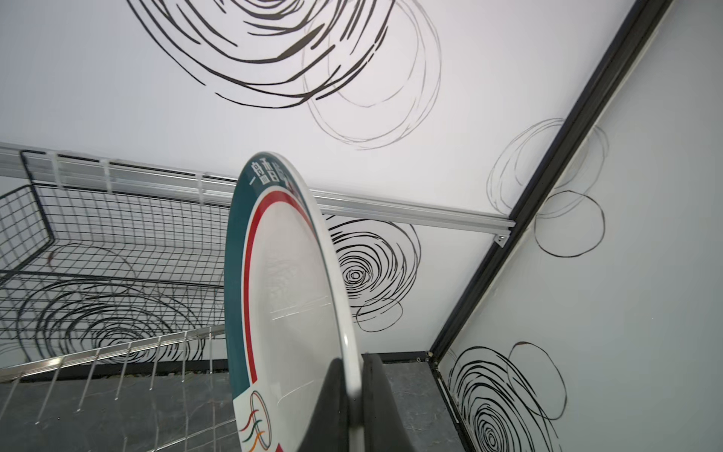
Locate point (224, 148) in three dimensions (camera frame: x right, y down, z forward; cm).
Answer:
(-19.0, -10.5, 37.3)

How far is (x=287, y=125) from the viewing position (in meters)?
0.37

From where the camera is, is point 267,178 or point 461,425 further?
point 461,425

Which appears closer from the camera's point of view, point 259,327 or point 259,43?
point 259,327

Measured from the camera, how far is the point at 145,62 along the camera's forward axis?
0.31 meters

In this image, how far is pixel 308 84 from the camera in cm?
35.1

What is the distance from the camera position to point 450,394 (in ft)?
2.27

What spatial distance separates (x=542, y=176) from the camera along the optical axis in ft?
1.59

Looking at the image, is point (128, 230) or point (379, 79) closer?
point (379, 79)

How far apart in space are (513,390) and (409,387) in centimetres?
22.9

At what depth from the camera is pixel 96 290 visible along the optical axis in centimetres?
46.4

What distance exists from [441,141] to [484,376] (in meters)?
0.52

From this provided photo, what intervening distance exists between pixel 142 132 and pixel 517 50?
1.801ft

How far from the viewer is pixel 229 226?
0.19 meters

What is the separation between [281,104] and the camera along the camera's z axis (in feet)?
1.17

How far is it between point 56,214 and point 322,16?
1.427 ft

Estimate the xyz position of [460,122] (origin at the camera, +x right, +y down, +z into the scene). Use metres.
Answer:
(0.179, -0.159, 0.419)

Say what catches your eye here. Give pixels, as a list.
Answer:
- green-rimmed white plate [287, 289]
